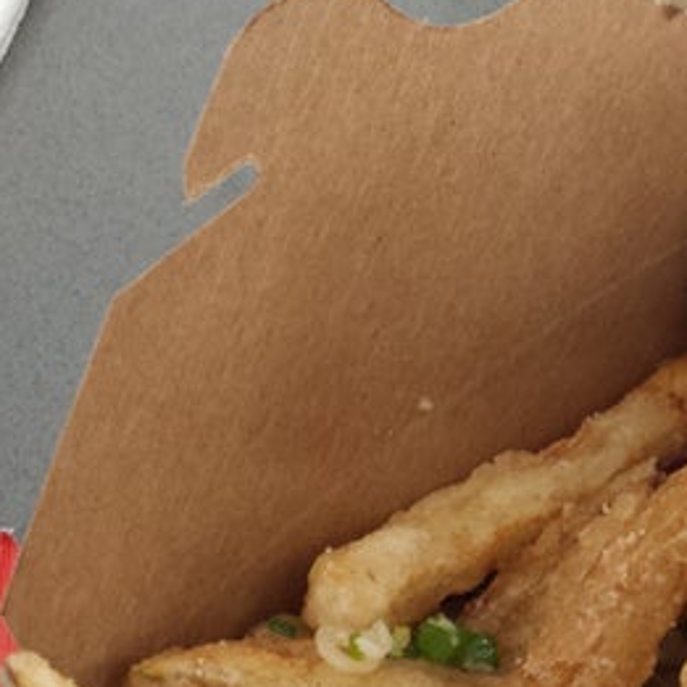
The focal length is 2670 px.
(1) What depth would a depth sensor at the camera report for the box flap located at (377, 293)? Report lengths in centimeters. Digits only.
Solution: 39.4
